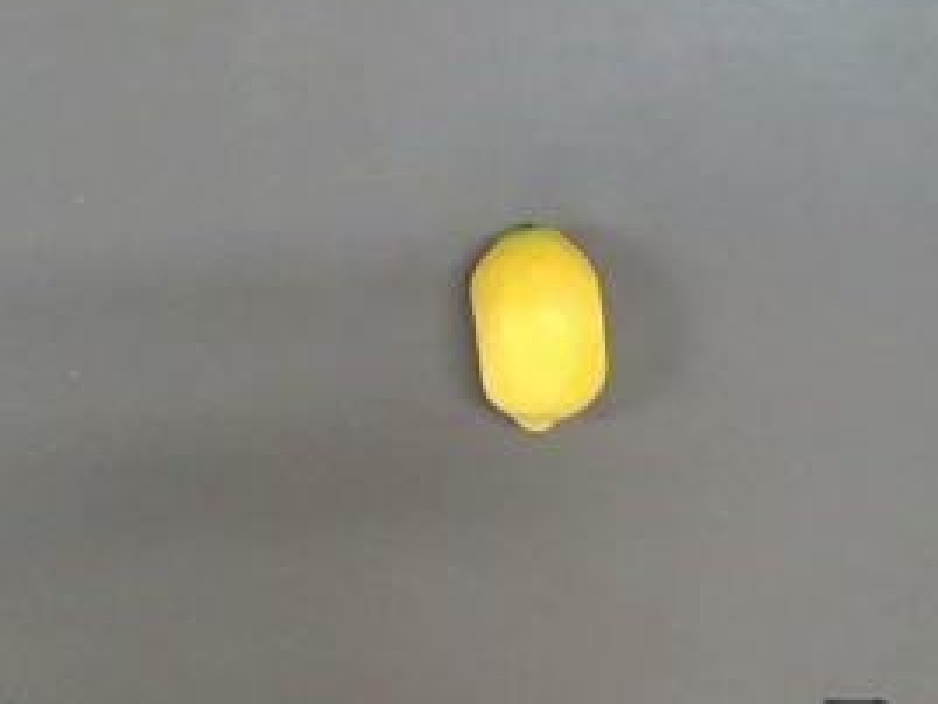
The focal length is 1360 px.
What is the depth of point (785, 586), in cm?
64.4
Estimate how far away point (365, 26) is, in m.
0.624
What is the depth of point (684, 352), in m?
0.634
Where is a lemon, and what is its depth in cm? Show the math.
Location: (540, 302)
Edge pixels: (526, 225), (552, 423)
Apparent size = √((552 - 526)² + (423 - 225)²) = 200 px
Physical size ≈ 8.6 cm
Distance = focal length · physical size / apparent size = 1360 · 8.6 / 200 = 58.5 cm
